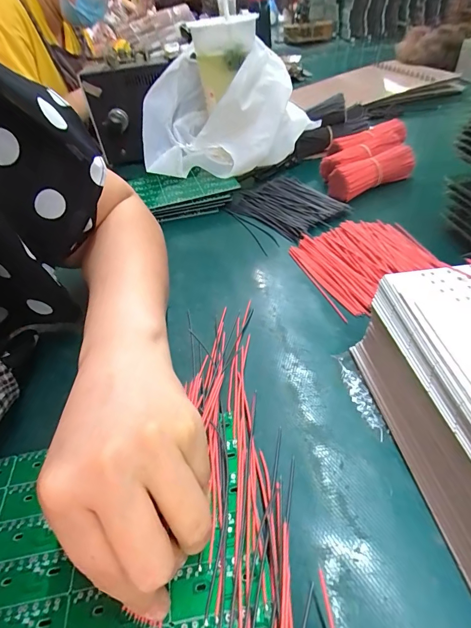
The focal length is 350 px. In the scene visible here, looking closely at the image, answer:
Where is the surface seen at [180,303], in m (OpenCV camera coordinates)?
(-0.051, -0.010, 0.329)

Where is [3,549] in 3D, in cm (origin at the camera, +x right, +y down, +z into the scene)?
(-12.4, 12.5, 18.7)

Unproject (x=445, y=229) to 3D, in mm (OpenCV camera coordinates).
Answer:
(226, -91, 380)

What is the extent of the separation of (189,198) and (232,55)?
0.17 meters

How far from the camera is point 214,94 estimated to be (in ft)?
1.46

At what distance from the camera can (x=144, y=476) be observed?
0.446 feet

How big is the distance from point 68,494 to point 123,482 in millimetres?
19

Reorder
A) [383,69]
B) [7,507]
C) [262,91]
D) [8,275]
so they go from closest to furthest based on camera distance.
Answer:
[7,507] < [8,275] < [262,91] < [383,69]

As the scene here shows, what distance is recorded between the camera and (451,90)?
2.254 ft

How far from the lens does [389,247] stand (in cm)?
34.1

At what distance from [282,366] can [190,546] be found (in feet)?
0.47

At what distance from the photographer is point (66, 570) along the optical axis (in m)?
0.18

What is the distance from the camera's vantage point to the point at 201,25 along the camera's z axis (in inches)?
15.80

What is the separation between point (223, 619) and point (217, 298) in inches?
9.19

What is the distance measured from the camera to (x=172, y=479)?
14.1 cm

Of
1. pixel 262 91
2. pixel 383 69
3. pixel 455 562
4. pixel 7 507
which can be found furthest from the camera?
pixel 383 69

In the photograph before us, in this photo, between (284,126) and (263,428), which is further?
(284,126)

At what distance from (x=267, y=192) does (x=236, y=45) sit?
17.2 cm

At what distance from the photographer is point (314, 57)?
118.0 centimetres

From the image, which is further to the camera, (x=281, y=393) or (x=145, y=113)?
(x=145, y=113)

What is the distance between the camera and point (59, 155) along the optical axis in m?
0.22

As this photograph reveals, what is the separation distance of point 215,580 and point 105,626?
5.2 centimetres

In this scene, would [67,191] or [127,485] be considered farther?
[67,191]
